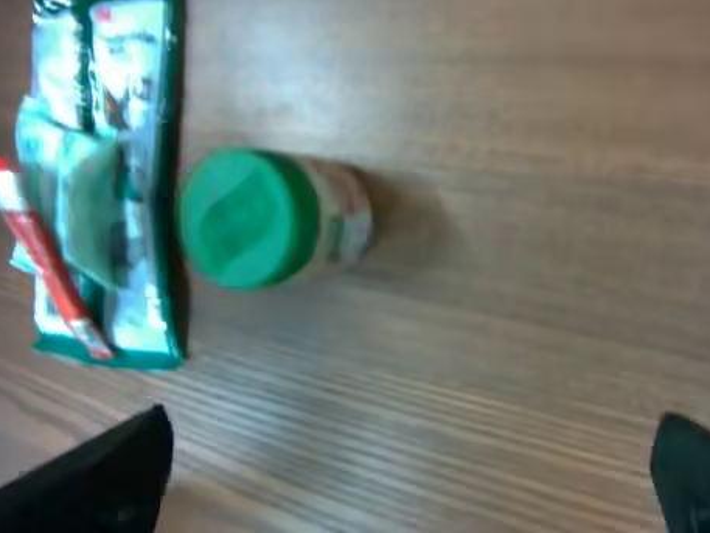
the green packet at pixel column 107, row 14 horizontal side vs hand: left
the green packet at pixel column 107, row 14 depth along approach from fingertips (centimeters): 30
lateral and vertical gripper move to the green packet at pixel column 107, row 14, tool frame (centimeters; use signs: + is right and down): [-21, -8]
